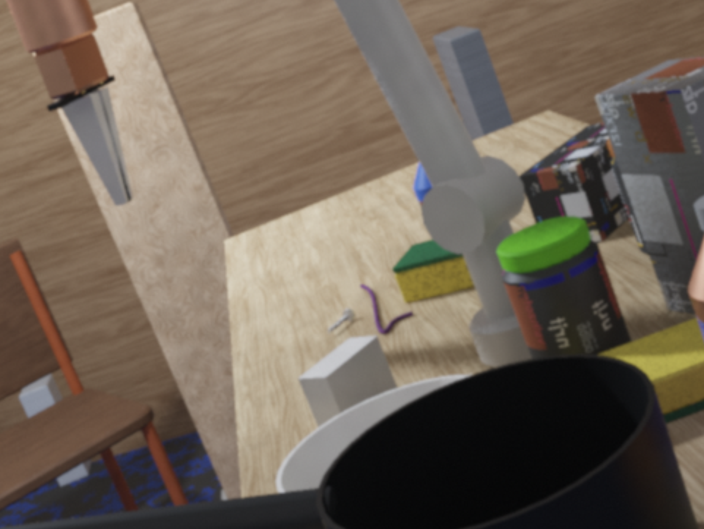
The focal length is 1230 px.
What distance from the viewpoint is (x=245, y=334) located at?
1.28m

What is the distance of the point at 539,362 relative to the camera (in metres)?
0.66

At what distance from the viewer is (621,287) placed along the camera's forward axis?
99.6cm

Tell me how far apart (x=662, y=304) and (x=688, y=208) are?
0.382 feet

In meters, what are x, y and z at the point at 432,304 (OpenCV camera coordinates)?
(0.075, 0.036, 1.143)

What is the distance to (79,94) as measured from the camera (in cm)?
112.9

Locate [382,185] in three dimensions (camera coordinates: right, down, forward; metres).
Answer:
(0.044, -0.112, 1.742)

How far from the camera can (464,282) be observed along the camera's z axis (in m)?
1.14

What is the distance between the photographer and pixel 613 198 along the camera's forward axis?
1.15m

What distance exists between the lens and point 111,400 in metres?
2.75

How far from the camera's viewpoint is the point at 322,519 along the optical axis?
578 millimetres
